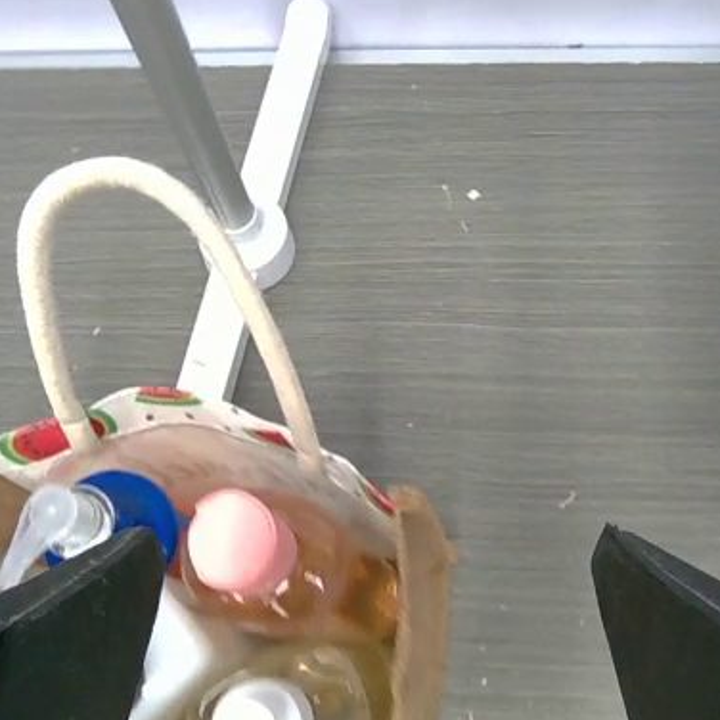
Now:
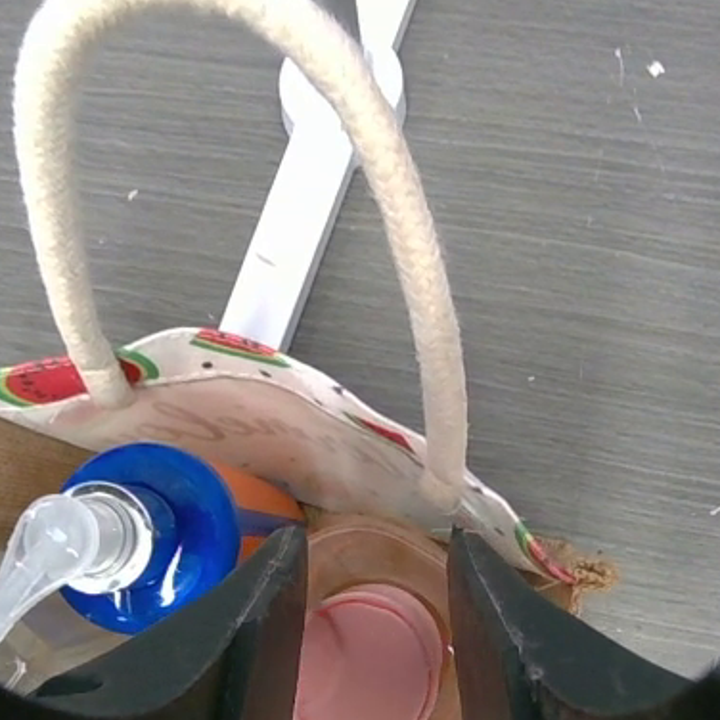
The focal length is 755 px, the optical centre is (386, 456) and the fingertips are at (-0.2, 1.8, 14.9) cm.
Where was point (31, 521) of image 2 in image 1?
[33, 503]
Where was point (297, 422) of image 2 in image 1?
[221, 458]
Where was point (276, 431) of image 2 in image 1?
[210, 472]
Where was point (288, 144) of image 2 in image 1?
[208, 279]
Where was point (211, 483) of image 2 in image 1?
[157, 494]
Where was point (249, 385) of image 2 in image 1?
[181, 430]
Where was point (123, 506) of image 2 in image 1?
[94, 499]
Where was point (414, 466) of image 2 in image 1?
[294, 460]
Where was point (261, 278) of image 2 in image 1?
[196, 377]
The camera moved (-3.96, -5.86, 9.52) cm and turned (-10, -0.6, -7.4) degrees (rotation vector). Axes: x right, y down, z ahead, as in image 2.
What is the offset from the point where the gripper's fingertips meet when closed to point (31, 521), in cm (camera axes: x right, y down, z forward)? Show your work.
Same point in image 1: (33, 503)
Lens distortion: small
Corrected for the turn = (33, 503) rotated by (10, 0.6, 7.4) degrees = (45, 325)
Parallax in y = 325 - 521 = -196 px
Pixels from centre = 325 - 456 = -131 px
Depth = (focal length * move down - pixels from centre * move ahead) / parallax = (755 * (-5.86) - (-131) * 9.52) / (-196) = (-4424.3 - (-1247.12)) / (-196) = -3177.18 / (-196) = 16.2 cm
Right of the camera = (x - centre x) * depth / focal length = (31 - 386) * 16.2 / 755 = -7.6 cm
Down from the camera = (y - centre y) * depth / focal length = (521 - 456) * 16.2 / 755 = 1.4 cm
From the fingertips = (right, down, depth) - fingertips = (-7.6, 1.4, 16.2) - (-0.2, 1.8, 14.9) = (-7.4, -0.4, 1.3) cm
Would the fingertips close on that exact spot? no
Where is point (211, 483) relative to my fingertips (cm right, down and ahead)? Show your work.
Same point in image 1: (157, 494)
Lens distortion: small
Corrected for the turn = (157, 494) rotated by (10, 0.6, 7.4) degrees = (169, 332)
Parallax in y = 332 - 483 = -151 px
Pixels from centre = 332 - 456 = -124 px
Depth = (focal length * move down - pixels from centre * move ahead) / parallax = (755 * (-5.86) - (-124) * 9.52) / (-151) = (-4424.3 - (-1180.48)) / (-151) = -3243.82 / (-151) = 21.5 cm
Right of the camera = (x - centre x) * depth / focal length = (211 - 386) * 21.5 / 755 = -5.0 cm
Down from the camera = (y - centre y) * depth / focal length = (483 - 456) * 21.5 / 755 = 0.8 cm
From the fingertips = (right, down, depth) - fingertips = (-5.0, 0.8, 21.5) - (-0.2, 1.8, 14.9) = (-4.8, -1.0, 6.6) cm
Would the fingertips close on that exact spot? no
